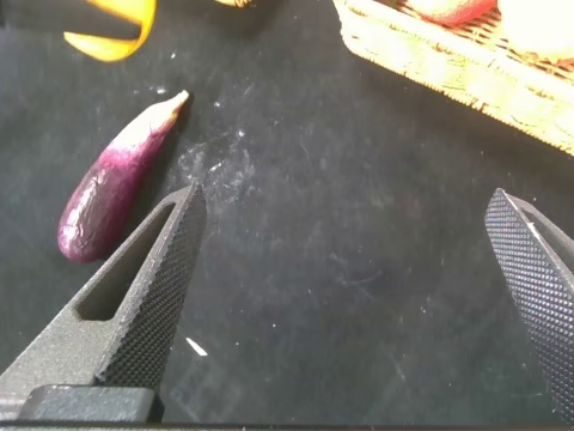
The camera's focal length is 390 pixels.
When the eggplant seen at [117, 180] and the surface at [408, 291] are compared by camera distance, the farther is the eggplant seen at [117, 180].
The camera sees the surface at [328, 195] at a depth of 297 mm.
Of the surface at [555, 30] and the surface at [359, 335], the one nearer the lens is the surface at [555, 30].
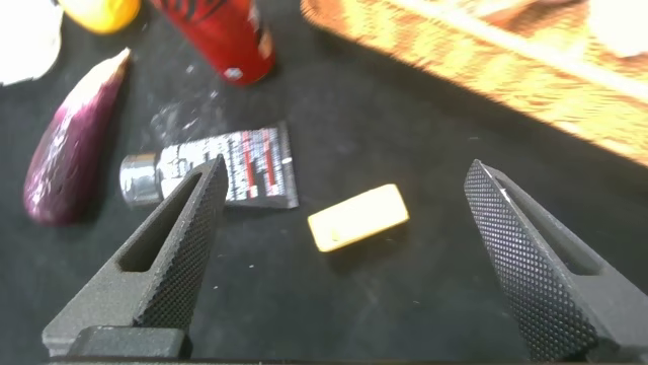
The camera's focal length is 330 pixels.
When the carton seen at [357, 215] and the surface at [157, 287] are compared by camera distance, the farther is the carton seen at [357, 215].
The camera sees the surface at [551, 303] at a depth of 79 mm.
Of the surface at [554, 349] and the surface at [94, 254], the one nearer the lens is the surface at [554, 349].
